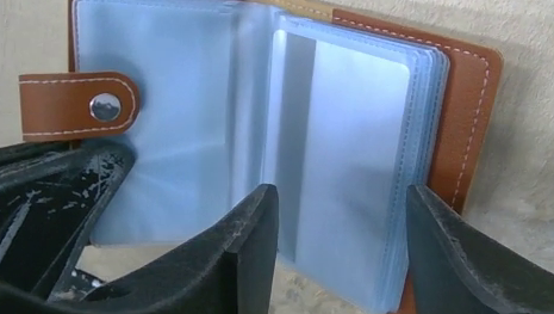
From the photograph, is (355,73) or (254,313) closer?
(254,313)

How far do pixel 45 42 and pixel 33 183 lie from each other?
11.1cm

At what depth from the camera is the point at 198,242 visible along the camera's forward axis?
0.10 m

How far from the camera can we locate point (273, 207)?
0.14 m

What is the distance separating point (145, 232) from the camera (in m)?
0.21

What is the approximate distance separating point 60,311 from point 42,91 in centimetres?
14.7

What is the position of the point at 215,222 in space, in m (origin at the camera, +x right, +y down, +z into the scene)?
(-0.024, 0.026, 0.211)

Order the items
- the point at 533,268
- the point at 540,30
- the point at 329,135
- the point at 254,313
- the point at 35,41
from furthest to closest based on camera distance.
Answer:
the point at 35,41
the point at 329,135
the point at 540,30
the point at 254,313
the point at 533,268

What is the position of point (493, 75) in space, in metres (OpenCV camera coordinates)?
(0.061, -0.023, 0.139)

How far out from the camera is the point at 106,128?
18.5 centimetres

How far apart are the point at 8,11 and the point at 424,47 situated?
213mm

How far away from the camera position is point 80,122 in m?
0.18

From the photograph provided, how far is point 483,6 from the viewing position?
0.15 meters

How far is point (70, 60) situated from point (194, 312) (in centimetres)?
13.5

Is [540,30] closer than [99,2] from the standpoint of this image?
Yes

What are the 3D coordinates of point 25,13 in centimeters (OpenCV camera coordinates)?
(-11.9, -6.8, 26.2)

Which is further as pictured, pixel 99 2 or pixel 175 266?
pixel 99 2

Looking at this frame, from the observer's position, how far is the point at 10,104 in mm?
290

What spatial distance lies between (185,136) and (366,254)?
79 millimetres

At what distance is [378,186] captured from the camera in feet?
0.53

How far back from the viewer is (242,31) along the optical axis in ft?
0.61

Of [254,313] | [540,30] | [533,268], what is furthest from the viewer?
[540,30]

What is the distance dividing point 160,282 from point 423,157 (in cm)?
9.6
